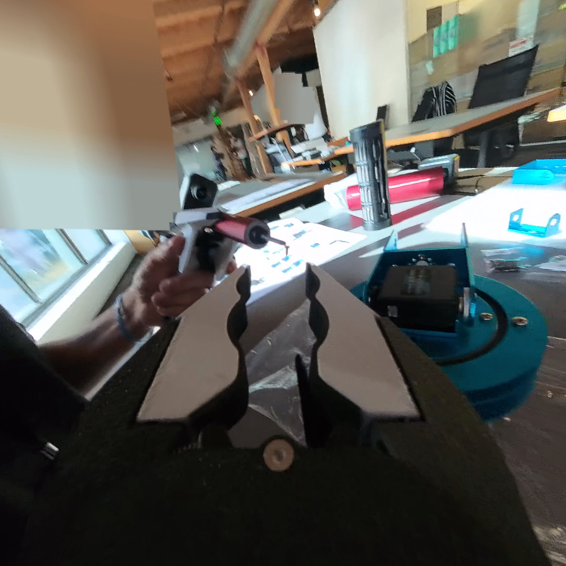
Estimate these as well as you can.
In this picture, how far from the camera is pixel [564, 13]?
Roughly 109.3 in.
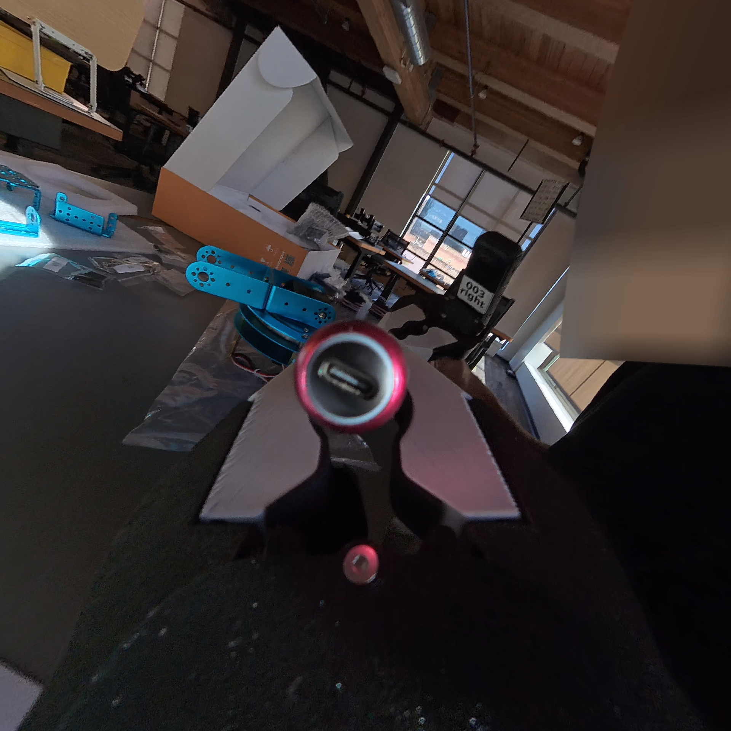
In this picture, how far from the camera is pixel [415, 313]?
Roughly 12.4 in.
